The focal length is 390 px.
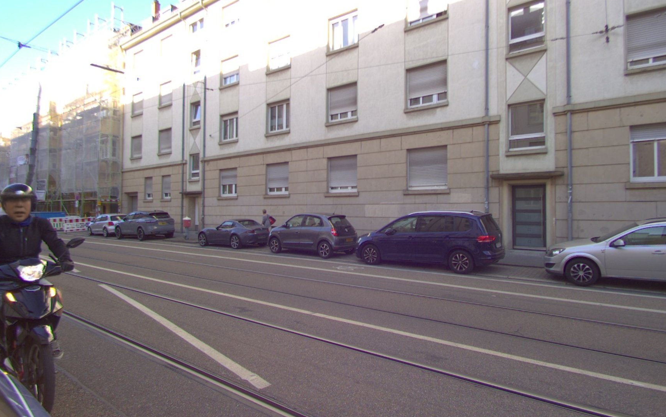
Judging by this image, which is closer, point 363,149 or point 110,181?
point 363,149

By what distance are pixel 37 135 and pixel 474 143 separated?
138 ft

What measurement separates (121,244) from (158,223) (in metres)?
2.23

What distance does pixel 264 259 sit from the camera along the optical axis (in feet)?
42.0

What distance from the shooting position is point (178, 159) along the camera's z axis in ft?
85.0

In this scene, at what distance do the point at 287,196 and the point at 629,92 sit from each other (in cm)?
1399

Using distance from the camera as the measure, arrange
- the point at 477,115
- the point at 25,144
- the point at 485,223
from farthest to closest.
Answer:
the point at 25,144 → the point at 477,115 → the point at 485,223

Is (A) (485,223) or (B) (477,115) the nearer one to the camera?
(A) (485,223)

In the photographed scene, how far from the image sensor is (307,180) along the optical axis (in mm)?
18865

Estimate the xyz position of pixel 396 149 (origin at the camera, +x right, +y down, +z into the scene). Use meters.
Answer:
(2.62, -2.37, 15.97)

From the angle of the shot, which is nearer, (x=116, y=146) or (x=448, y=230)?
(x=448, y=230)

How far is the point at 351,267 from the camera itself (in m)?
11.2

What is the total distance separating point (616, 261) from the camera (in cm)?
845

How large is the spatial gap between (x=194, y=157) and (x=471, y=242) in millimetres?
21031

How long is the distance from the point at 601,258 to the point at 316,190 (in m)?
12.1

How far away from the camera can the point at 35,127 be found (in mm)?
37552

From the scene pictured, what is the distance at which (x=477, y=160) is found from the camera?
14022 mm

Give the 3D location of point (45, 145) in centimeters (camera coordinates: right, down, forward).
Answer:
(-2789, -598, 3679)

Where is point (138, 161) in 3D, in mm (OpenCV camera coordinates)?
(-14875, -3494, 29276)

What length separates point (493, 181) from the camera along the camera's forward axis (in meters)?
13.7

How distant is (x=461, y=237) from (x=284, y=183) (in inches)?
456

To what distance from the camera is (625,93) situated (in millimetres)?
11494

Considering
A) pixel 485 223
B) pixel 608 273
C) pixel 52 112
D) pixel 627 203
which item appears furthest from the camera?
pixel 52 112
